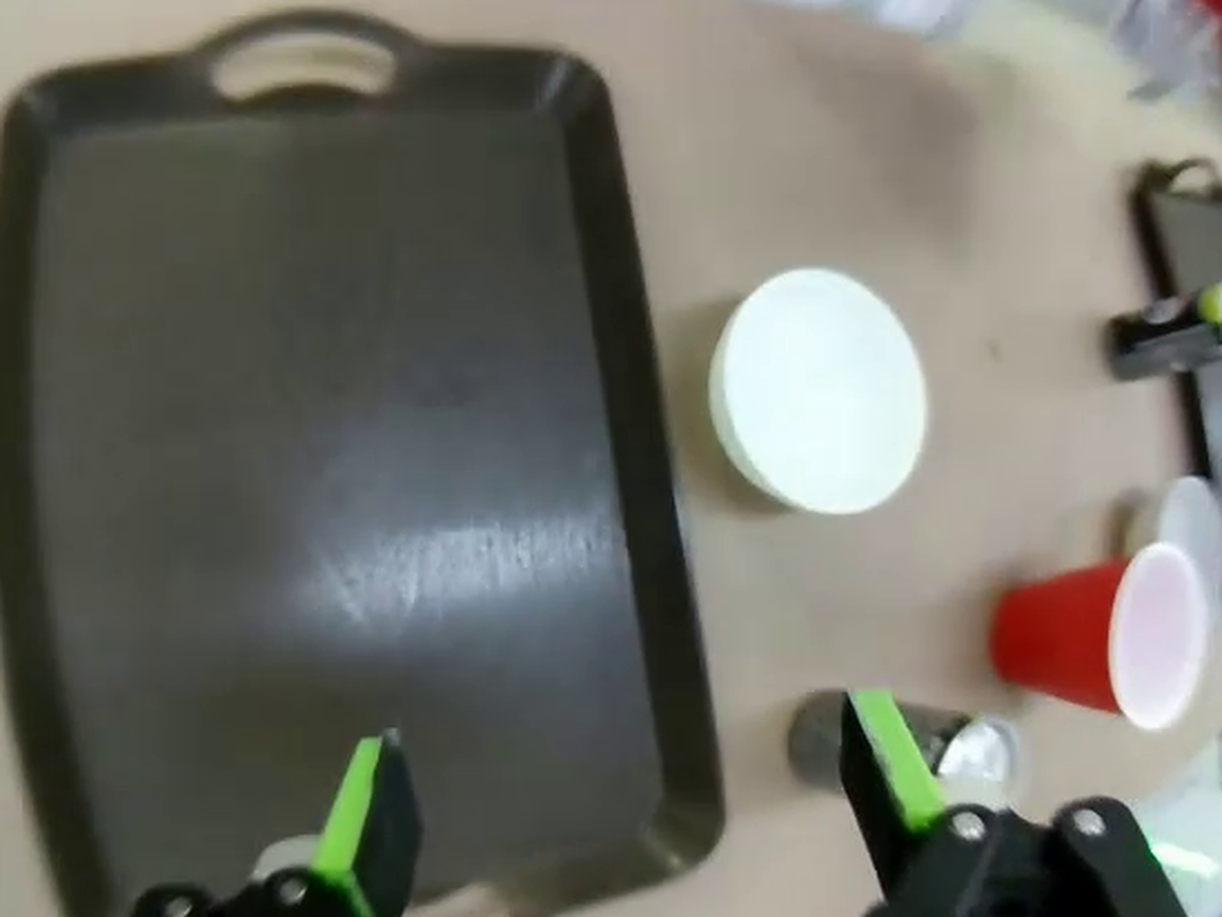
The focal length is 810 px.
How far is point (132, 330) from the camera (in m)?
0.290
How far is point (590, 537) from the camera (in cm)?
33.4
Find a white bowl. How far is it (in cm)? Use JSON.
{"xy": [818, 392], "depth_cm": 31.4}
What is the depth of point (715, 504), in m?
0.354
